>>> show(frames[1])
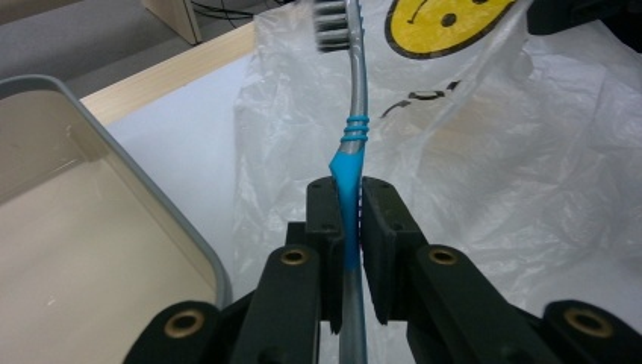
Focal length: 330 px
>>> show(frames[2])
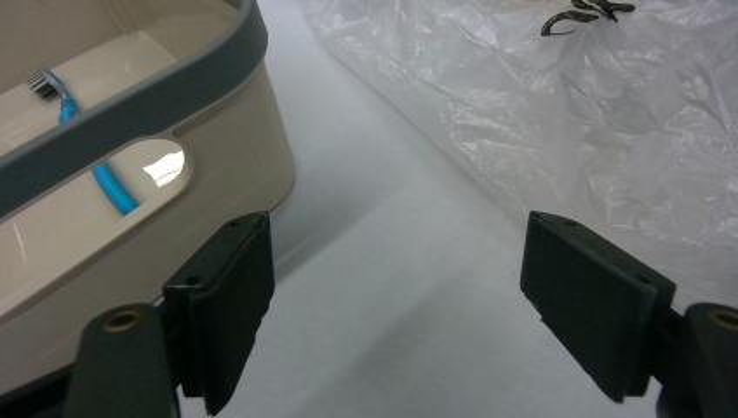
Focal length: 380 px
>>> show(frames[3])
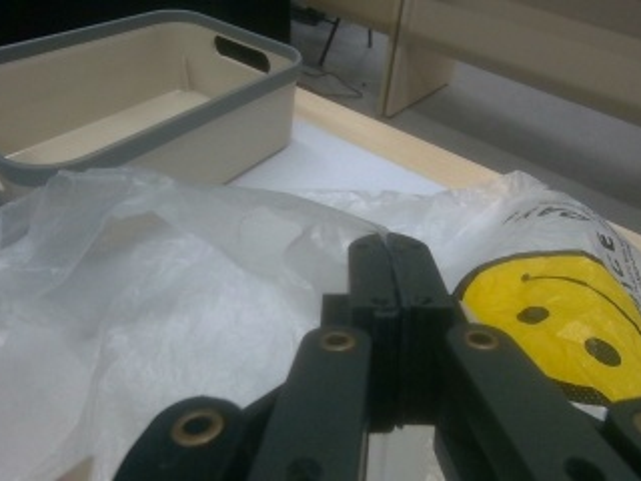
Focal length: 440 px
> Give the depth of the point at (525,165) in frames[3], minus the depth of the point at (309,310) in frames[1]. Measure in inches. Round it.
67 inches.
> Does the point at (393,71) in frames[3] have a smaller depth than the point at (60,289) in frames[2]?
No.
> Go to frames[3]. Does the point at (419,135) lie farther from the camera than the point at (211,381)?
Yes.
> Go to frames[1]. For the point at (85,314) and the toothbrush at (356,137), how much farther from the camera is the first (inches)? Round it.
Roughly 5 inches.
